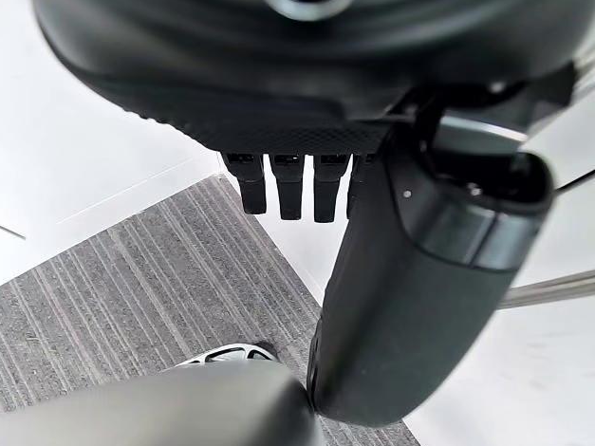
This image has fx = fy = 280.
Input: The point at x=104, y=320 — depth? No need to be exact.
Output: 0.57 m.
Input: how far apart the point at x=67, y=150 and the point at x=219, y=143
No need to be exact.
Output: 0.47 m.
Input: Which is at a greater distance from the camera, the point at x=98, y=205 or the point at x=219, y=143?
Output: The point at x=98, y=205.
Input: Which has the lower depth value, the point at x=381, y=400 or the point at x=130, y=246?
Output: The point at x=381, y=400.
Input: Which is nearest the camera out of the point at x=245, y=338 and the point at x=67, y=150?
Output: The point at x=67, y=150.
Input: How far would I have to move to get from the point at x=130, y=246 to the point at x=104, y=320 in a straight line? No need to be exact.
Output: 0.15 m.
Input: Q: distance between the point at x=245, y=338 and the point at x=98, y=205? No need to be exact.
Output: 0.38 m.
